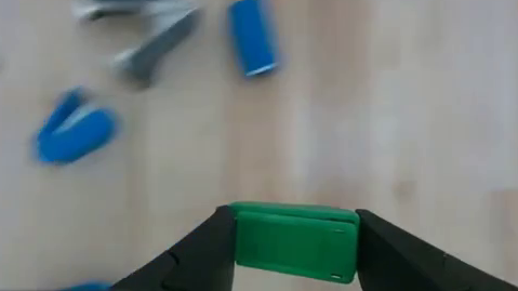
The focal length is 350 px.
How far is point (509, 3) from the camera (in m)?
0.21
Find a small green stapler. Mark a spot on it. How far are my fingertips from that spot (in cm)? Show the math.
Where the fingertips would meet: pixel (296, 222), depth ≈ 10.9 cm
Small green stapler: pixel (294, 241), depth ≈ 9.3 cm
Ahead = object depth − fingertip depth = 9.3 − 10.9 = -1.6 cm
Right of the fingertips ≈ -0.2 cm
Down from the fingertips ≈ 0.2 cm
Distance = √(ahead² + right² + down²) = √((-1.6)² + (-0.2)² + 0.2²) = 1.6 cm
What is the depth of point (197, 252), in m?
0.07
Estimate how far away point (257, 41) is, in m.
0.18
